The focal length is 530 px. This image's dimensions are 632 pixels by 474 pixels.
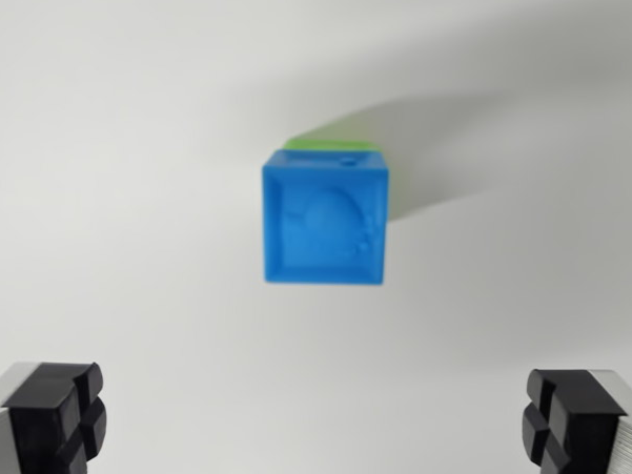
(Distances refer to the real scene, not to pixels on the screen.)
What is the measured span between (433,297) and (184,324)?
16.6 centimetres

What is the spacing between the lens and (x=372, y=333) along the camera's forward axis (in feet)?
1.168

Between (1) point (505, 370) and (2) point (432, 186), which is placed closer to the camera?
(2) point (432, 186)

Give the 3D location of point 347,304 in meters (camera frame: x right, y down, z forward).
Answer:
(0.021, 0.044, 0.350)

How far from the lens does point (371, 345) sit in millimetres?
359

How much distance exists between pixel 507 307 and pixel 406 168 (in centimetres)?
11.5

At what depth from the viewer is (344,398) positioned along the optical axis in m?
0.371

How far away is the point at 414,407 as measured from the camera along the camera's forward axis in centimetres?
37.1

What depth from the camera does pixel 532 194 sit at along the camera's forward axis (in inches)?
12.83

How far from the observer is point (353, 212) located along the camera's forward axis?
23.0cm

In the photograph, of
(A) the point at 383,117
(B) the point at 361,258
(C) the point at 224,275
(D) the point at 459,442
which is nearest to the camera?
(B) the point at 361,258

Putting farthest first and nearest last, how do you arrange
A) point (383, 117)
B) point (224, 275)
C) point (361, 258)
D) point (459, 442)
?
point (459, 442) → point (224, 275) → point (383, 117) → point (361, 258)

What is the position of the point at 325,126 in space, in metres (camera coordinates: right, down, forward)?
(0.006, -0.066, 0.318)

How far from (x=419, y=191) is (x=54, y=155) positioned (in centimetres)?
22.3

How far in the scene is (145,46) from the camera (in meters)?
0.309

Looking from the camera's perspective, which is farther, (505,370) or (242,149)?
(505,370)

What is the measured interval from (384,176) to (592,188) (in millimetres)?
172

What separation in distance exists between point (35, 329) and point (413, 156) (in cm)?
27.4

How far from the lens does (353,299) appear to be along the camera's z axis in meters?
0.349

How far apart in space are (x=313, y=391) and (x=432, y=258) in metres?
0.125

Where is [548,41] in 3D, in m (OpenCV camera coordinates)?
(0.131, -0.111, 0.301)

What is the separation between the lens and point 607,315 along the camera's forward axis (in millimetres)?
348

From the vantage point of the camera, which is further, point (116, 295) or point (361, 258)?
point (116, 295)
